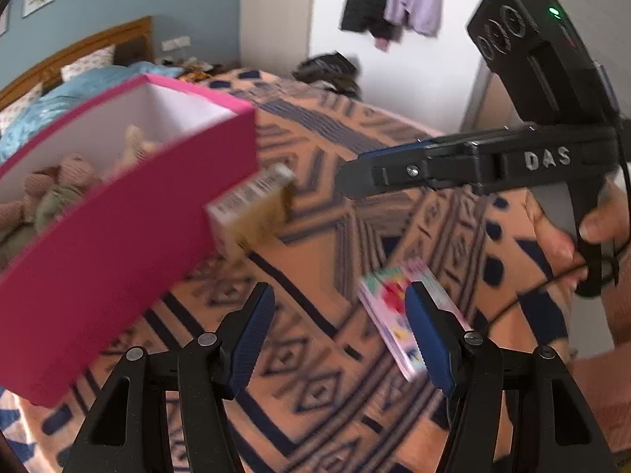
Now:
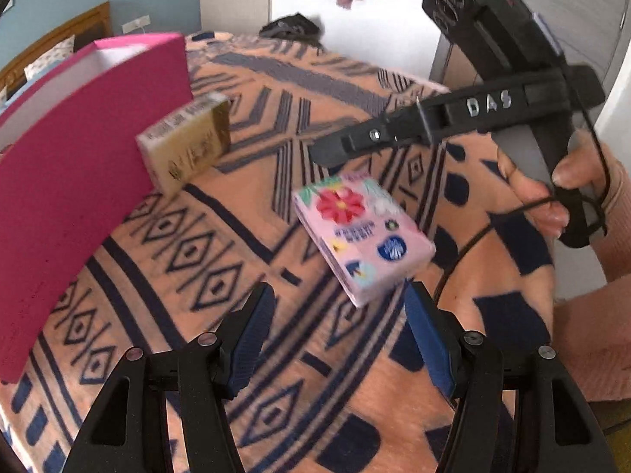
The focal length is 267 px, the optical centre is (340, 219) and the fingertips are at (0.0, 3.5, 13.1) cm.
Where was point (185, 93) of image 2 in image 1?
[252, 163]
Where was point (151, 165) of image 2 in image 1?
[219, 234]
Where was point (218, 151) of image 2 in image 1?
[281, 221]
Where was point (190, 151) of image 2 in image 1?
[258, 225]
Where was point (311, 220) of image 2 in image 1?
[376, 307]
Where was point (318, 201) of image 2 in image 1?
[383, 291]
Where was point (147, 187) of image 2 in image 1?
[209, 249]
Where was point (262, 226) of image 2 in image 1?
[326, 302]
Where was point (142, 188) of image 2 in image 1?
[204, 250]
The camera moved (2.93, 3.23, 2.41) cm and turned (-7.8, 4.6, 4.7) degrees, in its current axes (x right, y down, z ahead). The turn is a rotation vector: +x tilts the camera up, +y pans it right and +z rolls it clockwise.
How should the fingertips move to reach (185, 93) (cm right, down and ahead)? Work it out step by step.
Match in image 1: (252, 163)
Lens distortion: too large to triangulate
Depth ≈ 16.0 cm
Right of the camera ≈ -11.7 cm
Down from the camera ≈ -9.5 cm
Offset = (right, down, depth) - fingertips = (-11.7, -9.5, 16.0) - (0.0, 3.5, 13.1) = (-11.7, -13.0, 2.9) cm
Would closing now pinch that exact spot? no
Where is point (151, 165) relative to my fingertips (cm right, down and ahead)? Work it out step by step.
Match in image 1: (219, 234)
Lens distortion: too large to triangulate
Depth ≈ 14.5 cm
Right of the camera ≈ -12.9 cm
Down from the camera ≈ -3.7 cm
Offset = (right, down, depth) - fingertips = (-12.9, -3.7, 14.5) - (0.0, 3.5, 13.1) = (-12.9, -7.2, 1.4) cm
Would closing now pinch that exact spot? no
